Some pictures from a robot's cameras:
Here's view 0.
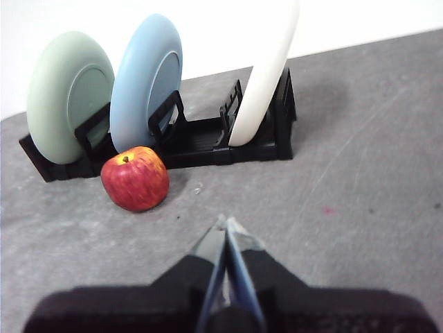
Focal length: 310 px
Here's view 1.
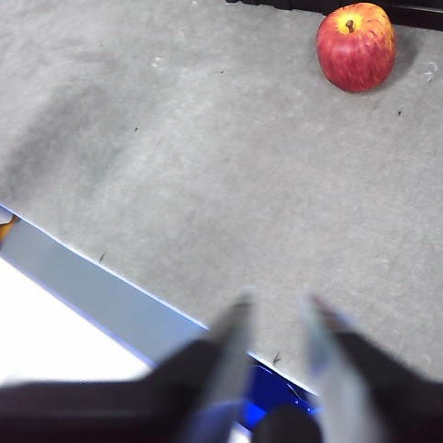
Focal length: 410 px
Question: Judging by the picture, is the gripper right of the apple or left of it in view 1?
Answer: left

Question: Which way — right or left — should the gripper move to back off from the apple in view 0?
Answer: right

